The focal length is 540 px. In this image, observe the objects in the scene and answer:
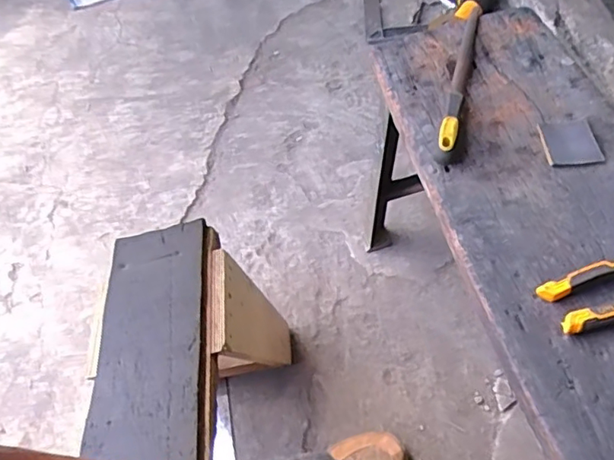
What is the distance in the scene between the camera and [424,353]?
2.996 feet

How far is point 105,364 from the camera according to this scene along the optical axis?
0.68 metres

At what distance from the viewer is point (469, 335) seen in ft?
2.99

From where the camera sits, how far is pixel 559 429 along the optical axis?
445 millimetres

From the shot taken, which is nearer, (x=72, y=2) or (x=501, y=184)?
(x=501, y=184)

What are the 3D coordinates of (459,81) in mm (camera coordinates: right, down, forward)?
(197, -191, 669)

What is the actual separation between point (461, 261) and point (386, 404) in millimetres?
420

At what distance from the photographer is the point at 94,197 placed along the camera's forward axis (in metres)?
1.24

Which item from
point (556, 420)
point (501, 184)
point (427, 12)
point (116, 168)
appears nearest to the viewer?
point (556, 420)

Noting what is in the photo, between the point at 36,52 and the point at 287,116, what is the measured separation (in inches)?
28.87

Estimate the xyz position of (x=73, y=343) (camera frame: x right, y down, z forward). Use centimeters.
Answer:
(-42.6, 20.6, 104.6)

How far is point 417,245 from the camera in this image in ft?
3.33

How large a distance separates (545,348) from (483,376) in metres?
0.42

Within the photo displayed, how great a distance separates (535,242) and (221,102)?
3.211 ft

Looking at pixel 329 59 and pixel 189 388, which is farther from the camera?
pixel 329 59

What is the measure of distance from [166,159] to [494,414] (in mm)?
876

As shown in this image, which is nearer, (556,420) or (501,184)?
(556,420)

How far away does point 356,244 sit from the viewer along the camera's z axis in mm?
1042

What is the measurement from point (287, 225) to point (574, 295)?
2.203ft

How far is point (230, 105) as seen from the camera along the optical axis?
1.33 m

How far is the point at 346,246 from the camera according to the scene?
1.04 m

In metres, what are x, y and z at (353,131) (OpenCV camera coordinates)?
(0.108, -0.228, 1.220)

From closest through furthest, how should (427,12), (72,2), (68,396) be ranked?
(68,396), (427,12), (72,2)
